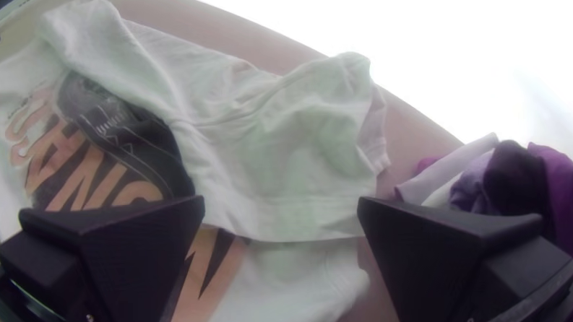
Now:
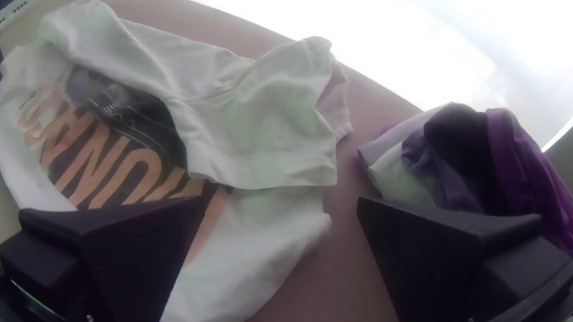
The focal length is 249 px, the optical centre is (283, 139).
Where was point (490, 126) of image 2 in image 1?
[551, 174]
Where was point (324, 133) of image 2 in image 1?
[364, 173]
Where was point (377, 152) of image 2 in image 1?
[420, 194]
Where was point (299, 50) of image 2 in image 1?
[334, 69]
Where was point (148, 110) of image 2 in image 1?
[150, 132]
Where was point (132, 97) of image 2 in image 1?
[132, 115]
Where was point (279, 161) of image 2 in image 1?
[311, 208]
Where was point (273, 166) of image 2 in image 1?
[303, 214]
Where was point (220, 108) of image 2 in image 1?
[238, 137]
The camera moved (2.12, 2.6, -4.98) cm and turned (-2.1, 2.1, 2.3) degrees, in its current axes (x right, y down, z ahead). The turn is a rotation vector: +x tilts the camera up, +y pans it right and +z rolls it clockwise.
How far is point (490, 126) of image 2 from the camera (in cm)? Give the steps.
Same point in image 1: (551, 174)
Lens distortion: too large to triangulate
Estimated depth ≈ 15.3 cm
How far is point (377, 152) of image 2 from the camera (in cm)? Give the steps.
Same point in image 1: (420, 194)
Lens distortion: too large to triangulate
Estimated depth ≈ 27.4 cm
